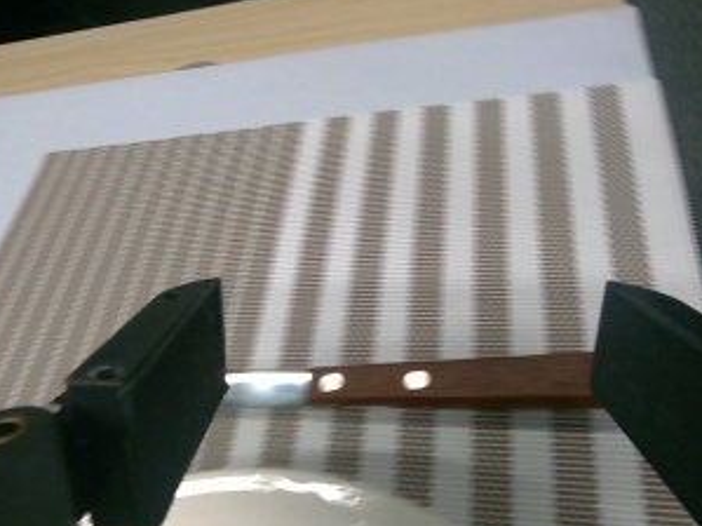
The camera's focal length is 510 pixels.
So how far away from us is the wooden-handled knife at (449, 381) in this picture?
15.9 centimeters
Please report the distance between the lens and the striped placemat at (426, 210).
20.2 centimeters
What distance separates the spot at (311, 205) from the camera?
21.8 centimeters
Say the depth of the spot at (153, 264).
22.3 centimeters
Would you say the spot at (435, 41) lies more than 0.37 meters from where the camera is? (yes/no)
No
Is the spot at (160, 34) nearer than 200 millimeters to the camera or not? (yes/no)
No
